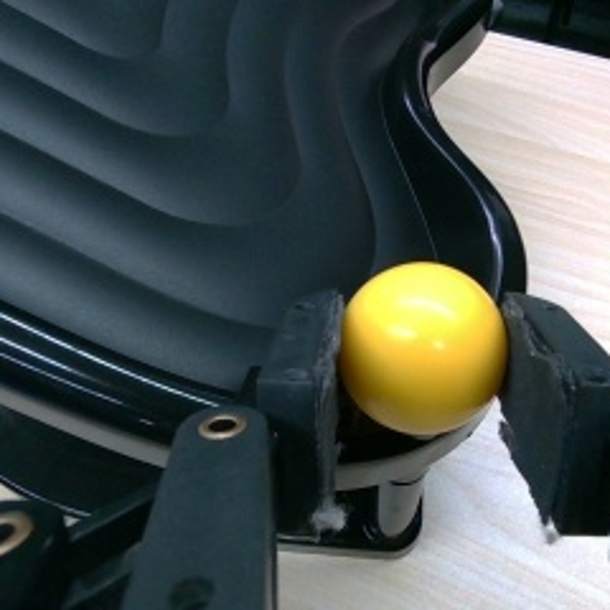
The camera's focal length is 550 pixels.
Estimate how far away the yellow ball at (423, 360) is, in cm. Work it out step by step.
Real size ~ 3.0 cm
Opposite edges: (423, 263), (423, 435)
Size in pixels = 435 - 263 = 172 px
Depth = focal length * real size / size in pixels = 550 * 3.0 / 172 = 9.6 cm
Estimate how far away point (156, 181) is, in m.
0.148
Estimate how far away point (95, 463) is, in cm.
21.8
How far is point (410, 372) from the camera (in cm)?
9.0
